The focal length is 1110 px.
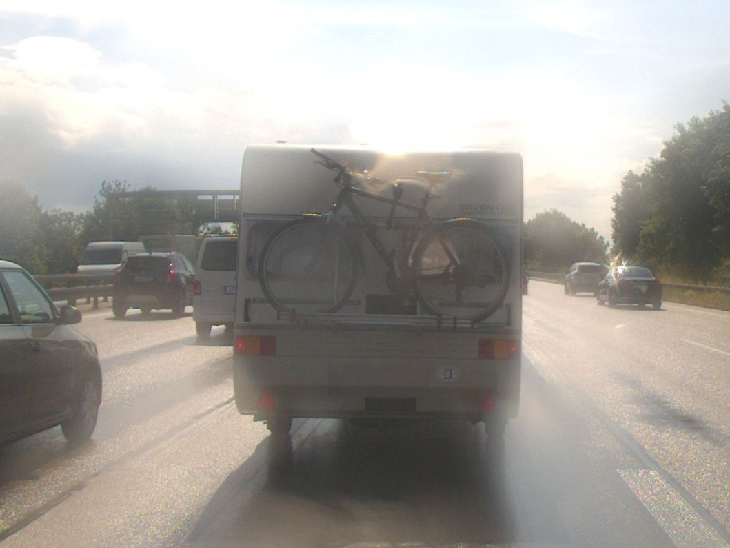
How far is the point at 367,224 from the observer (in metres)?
7.94

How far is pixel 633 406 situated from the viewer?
11.9m

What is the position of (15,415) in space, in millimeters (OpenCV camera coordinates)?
(-2387, 926, 7977)

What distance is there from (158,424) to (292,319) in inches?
130

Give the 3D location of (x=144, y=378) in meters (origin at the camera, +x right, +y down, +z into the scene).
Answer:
(-2.86, 1.30, 14.95)

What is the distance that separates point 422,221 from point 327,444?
5.63 ft

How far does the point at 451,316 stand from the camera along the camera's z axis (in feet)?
25.5

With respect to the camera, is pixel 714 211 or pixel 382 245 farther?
pixel 714 211

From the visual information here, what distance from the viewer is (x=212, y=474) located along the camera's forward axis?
8152 millimetres

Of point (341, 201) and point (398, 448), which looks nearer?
point (341, 201)

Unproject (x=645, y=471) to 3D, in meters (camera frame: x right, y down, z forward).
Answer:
(2.08, 1.40, 8.12)

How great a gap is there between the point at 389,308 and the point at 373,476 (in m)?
1.19

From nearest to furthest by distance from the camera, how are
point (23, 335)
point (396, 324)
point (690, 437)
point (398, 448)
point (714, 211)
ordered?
point (396, 324) < point (23, 335) < point (398, 448) < point (690, 437) < point (714, 211)

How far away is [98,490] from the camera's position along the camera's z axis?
768cm

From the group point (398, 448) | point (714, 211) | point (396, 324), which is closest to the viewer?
point (396, 324)

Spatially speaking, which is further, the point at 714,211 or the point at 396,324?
the point at 714,211

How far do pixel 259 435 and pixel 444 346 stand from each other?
147cm

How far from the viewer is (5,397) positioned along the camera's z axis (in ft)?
25.3

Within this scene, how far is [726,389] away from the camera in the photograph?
44.7 feet

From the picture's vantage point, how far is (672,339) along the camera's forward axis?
22837 mm

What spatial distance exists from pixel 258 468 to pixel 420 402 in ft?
4.20

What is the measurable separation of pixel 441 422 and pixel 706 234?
55269mm

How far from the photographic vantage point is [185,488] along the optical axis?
774cm
